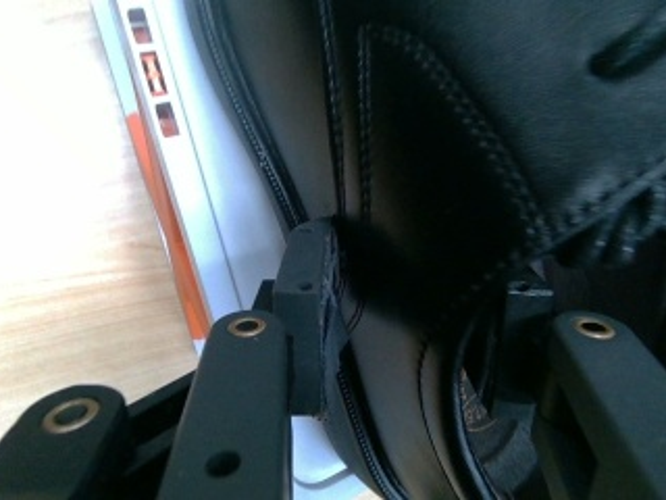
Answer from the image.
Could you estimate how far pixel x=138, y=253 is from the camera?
294 mm
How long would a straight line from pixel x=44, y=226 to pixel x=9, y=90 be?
78 mm
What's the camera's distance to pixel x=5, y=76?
257 mm
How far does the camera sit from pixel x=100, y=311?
288 mm
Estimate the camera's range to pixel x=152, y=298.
300 mm
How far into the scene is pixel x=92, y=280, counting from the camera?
285 mm
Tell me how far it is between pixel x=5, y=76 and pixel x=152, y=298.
152 mm
